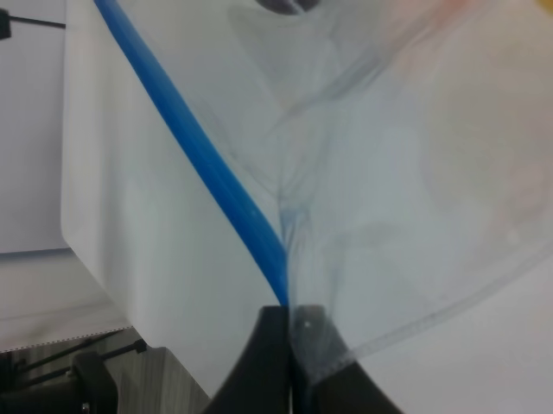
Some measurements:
Depth to point (27, 128), please. [mm] Roughly is fine. Don't use digits.
eight hundred fourteen millimetres
Give me the depth of point (19, 305). [mm] Roughly is fine. Don't use digits.
one thousand three hundred ninety-eight millimetres
Distance of point (147, 284) from camera < 940 millimetres? (yes/no)
yes
So how far away from us is point (123, 295) in this picture in mm? Roughly is fine. Don't use digits.
six hundred fifty-five millimetres
In terms of depth, which comes first from the camera: point (102, 75) or point (329, 243)?
point (329, 243)
How far is point (69, 350) from where the picture was taken in mm? Roughly is fine. Don't use digits.
two thousand twenty millimetres
